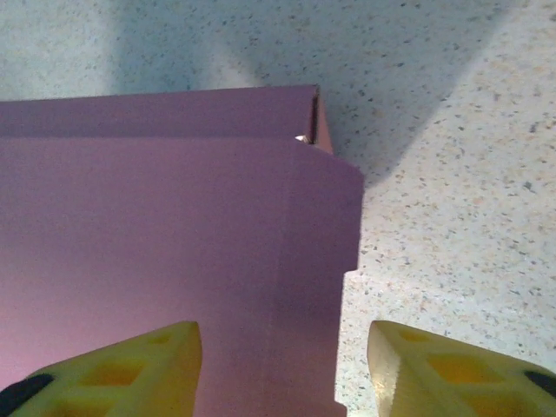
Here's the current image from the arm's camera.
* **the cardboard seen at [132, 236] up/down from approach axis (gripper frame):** up: 7mm
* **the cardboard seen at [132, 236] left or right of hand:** left
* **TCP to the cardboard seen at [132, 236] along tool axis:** 42mm
